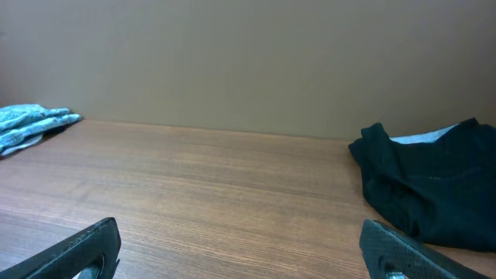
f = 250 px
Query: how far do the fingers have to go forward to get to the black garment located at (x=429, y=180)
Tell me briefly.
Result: Approximately 26.9 cm.
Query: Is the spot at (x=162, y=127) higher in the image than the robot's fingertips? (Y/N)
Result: Y.
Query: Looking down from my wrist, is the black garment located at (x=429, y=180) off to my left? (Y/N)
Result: N
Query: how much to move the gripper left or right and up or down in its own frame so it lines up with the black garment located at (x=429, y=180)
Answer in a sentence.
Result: Move 29.6 cm right and 15.8 cm down.
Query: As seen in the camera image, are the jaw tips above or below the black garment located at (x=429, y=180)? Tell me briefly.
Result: In the camera image, the jaw tips are below the black garment located at (x=429, y=180).
